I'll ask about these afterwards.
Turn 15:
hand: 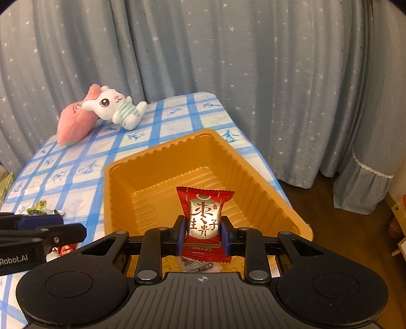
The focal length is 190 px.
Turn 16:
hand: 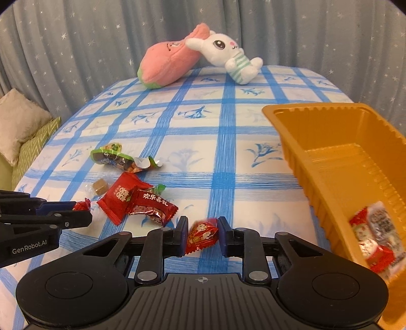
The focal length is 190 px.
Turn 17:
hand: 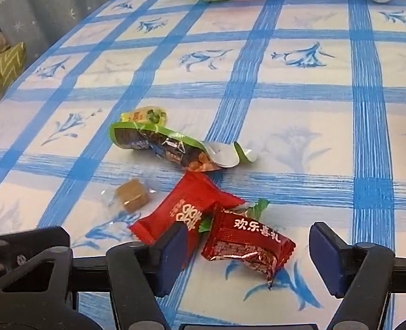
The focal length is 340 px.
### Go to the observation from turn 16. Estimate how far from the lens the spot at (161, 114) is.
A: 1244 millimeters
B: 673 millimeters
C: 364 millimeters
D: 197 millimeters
C

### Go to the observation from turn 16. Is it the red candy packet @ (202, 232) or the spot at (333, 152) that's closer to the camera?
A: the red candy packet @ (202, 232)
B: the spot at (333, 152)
A

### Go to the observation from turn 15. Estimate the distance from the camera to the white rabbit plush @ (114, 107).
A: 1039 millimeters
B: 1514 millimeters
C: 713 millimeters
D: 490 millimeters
D

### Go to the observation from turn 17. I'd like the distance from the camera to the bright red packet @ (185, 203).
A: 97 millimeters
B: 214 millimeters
B

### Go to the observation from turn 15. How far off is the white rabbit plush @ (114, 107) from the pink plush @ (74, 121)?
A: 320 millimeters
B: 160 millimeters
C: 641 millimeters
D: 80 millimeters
B

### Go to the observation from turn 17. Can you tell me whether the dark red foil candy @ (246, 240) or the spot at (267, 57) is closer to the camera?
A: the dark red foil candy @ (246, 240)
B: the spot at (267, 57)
A

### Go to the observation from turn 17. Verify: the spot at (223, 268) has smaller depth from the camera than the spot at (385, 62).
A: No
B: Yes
B

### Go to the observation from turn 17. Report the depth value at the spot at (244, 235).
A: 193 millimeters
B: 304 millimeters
A

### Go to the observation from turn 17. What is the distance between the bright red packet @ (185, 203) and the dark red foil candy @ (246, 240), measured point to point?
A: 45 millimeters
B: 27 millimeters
A

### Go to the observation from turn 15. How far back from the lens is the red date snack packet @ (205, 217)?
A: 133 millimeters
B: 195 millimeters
A

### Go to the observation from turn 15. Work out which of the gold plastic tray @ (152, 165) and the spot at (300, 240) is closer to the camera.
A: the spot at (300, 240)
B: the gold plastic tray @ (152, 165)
A

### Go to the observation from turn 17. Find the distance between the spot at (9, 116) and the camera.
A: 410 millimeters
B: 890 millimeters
A

